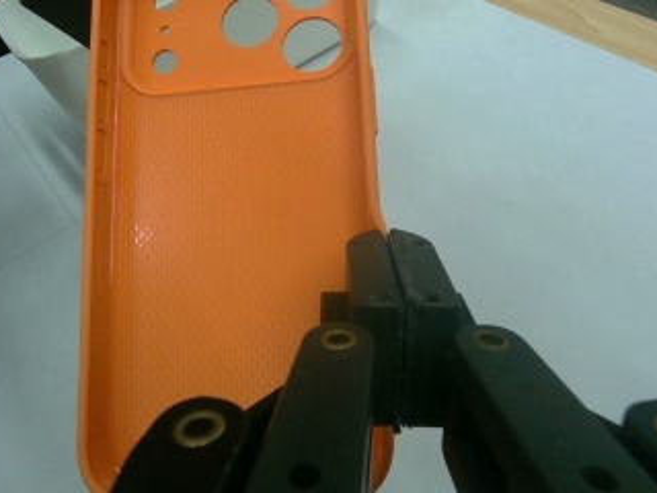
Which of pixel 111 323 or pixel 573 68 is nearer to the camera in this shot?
pixel 111 323

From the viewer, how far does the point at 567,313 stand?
0.235 meters

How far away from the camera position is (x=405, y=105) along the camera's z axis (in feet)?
1.107

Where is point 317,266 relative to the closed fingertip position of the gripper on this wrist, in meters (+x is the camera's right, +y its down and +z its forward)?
(-0.016, -0.001, 0.019)

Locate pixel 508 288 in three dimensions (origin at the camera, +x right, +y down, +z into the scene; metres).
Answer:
(0.101, 0.024, 0.247)

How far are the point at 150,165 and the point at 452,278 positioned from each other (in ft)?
0.568

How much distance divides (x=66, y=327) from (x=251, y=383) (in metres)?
0.195

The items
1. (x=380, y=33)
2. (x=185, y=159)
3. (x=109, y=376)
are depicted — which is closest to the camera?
(x=109, y=376)

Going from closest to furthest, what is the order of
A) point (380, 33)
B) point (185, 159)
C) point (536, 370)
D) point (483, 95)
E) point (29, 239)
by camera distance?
point (536, 370) < point (185, 159) < point (29, 239) < point (483, 95) < point (380, 33)

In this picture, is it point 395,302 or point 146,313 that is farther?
point 146,313

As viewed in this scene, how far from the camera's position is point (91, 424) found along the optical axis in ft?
0.383

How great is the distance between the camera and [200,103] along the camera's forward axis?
0.515 feet

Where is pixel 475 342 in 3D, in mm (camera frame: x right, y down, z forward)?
(23, 15, 70)

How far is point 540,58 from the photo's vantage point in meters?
0.351

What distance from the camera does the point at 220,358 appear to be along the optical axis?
0.414ft

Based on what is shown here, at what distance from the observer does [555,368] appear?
220 millimetres

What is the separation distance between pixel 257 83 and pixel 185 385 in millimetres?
101

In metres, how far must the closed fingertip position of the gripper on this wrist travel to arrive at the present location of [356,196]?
0.033

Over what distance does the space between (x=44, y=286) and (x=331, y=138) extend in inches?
9.27

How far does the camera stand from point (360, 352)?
0.222 ft

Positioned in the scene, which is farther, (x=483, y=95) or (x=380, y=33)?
(x=380, y=33)

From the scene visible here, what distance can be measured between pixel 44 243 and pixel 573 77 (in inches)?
15.82

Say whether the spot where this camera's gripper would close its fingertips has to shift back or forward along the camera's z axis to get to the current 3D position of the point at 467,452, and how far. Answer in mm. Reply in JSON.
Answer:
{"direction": "back", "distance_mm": 45}

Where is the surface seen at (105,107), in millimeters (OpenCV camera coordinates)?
(-74, -47, 152)

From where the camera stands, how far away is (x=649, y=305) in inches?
9.11

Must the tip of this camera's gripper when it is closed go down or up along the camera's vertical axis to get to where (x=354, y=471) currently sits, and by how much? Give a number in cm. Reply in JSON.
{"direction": "down", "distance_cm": 1.7}

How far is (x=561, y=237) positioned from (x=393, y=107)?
0.155m
